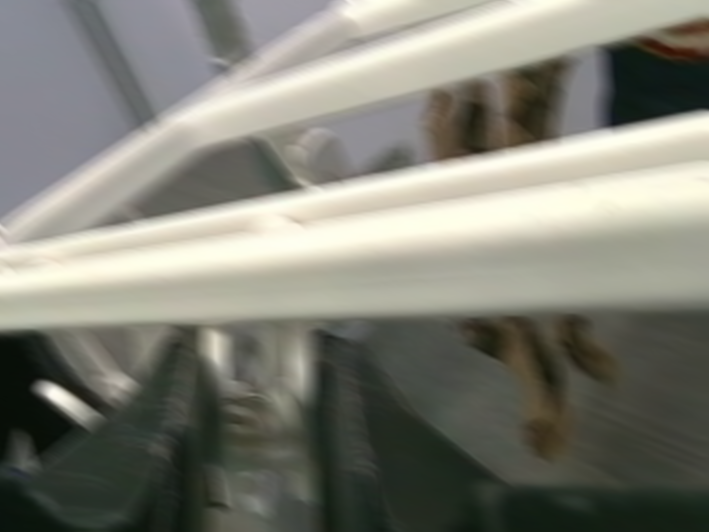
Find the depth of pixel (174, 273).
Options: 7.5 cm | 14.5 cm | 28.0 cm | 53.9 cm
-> 14.5 cm
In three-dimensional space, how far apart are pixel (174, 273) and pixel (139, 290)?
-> 1.0 cm
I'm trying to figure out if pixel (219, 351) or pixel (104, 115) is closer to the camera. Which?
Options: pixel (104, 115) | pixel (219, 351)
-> pixel (219, 351)
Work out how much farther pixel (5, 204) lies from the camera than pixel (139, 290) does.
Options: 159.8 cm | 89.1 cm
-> 89.1 cm
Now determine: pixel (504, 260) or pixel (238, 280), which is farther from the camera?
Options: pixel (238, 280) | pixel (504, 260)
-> pixel (238, 280)
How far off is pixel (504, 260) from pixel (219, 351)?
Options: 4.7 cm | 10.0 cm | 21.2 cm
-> 4.7 cm
